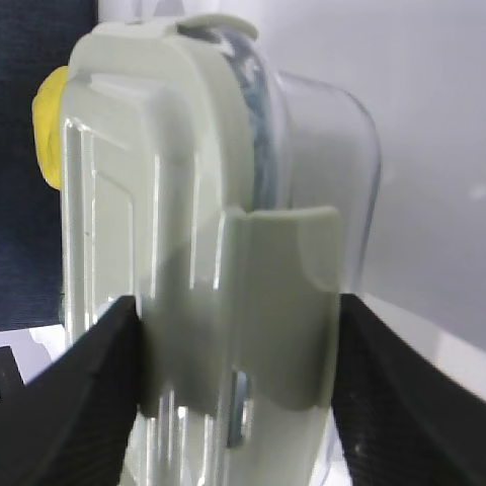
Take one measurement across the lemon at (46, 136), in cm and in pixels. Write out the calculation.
Physical span: about 5.5 cm
Endpoints: (44, 179), (50, 73)
Span in the image = sqrt((50 - 44)^2 + (179 - 73)^2) = 106 px
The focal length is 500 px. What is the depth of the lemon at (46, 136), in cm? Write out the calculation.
Distance = focal length * physical span / span in the image = 500 * 5.5 / 106 = 25.9 cm
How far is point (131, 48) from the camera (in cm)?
11.3
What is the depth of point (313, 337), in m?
0.102
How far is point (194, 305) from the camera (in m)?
0.098
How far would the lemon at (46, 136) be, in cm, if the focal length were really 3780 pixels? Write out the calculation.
Distance = focal length * physical span / span in the image = 3780 * 5.5 / 106 = 196.1 cm
